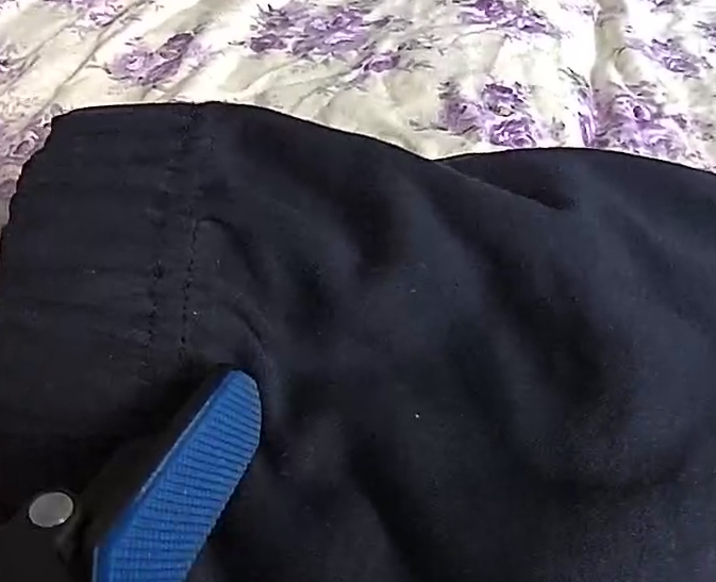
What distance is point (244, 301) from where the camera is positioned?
0.12 metres

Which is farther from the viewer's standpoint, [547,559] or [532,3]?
[532,3]

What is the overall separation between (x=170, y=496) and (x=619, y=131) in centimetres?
23.4

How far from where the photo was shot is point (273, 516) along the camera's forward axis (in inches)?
4.46

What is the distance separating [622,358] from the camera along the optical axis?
0.12 m

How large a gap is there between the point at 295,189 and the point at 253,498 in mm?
59

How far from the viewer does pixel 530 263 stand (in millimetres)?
126

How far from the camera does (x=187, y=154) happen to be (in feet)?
0.44

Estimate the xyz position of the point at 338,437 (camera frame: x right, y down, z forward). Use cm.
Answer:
(-0.4, 2.7, 12.0)

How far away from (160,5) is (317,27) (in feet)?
0.29

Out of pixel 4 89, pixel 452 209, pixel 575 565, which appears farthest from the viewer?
pixel 4 89

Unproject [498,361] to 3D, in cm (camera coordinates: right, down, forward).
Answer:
(2.6, 1.3, 12.1)

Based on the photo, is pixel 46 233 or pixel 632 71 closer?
pixel 46 233

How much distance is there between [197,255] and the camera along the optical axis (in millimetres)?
124

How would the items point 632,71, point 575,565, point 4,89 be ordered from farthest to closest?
point 632,71 > point 4,89 > point 575,565

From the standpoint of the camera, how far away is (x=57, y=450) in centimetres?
10.4

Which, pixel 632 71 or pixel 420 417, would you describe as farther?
pixel 632 71

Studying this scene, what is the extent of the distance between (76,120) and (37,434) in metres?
0.07

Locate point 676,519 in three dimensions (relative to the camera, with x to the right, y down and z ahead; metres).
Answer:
(0.056, 0.045, 0.107)

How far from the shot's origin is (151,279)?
0.393 ft

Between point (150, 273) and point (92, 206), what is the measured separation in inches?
0.82

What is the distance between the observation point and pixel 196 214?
127 millimetres

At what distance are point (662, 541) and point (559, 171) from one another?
8.7 centimetres
